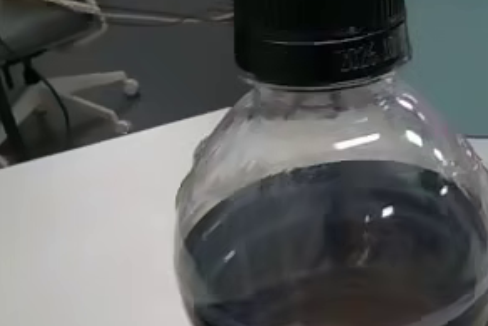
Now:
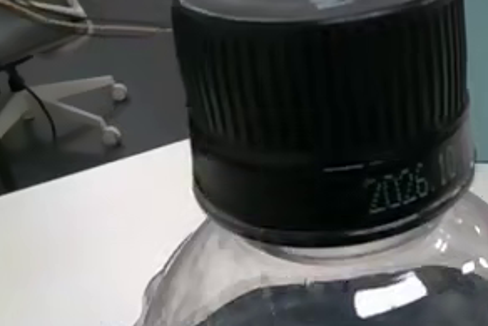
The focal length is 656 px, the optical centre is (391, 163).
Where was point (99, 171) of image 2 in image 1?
[126, 140]
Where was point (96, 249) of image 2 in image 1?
[125, 203]
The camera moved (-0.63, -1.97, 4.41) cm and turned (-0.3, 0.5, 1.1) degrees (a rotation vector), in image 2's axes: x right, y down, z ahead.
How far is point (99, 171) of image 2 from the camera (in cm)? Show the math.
Match in image 1: (126, 140)
Lens distortion: small
With the camera's turn undone = (126, 140) rotated by (0.3, -0.5, -1.1) degrees = (119, 142)
Shift in y = 142 - 171 = -29 px
Pixels from centre = 142 - 163 = -21 px
Depth = (focal length · move down - pixels from centre · move ahead) / shift = (656 · (-1.97) - (-21) · 4.41) / (-29) = (-1292.32 - (-92.61)) / (-29) = -1199.71 / (-29) = 41.4 cm
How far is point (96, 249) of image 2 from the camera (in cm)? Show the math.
Match in image 1: (125, 203)
Lens distortion: small
With the camera's turn undone = (125, 203) rotated by (0.3, -0.5, -1.1) degrees = (119, 205)
Shift in y = 205 - 249 = -44 px
Pixels from centre = 205 - 163 = 42 px
Depth = (focal length · move down - pixels from centre · move ahead) / shift = (656 · (-1.97) - 42 · 4.41) / (-44) = (-1292.32 - 185.22) / (-44) = -1477.54 / (-44) = 33.6 cm
